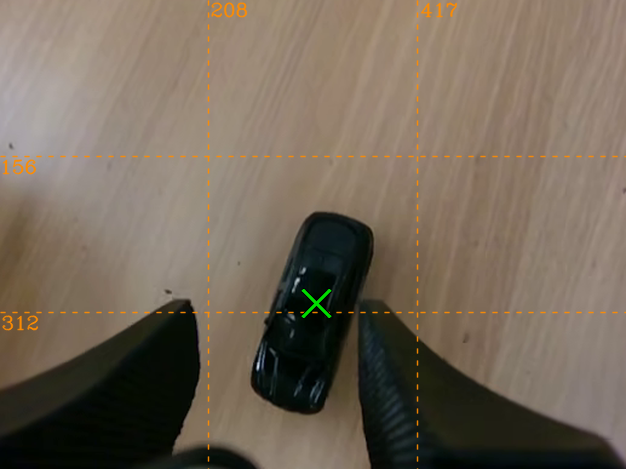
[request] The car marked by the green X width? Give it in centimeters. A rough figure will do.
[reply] about 3 centimetres
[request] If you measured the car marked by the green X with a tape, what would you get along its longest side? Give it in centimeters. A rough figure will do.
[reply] about 7 centimetres
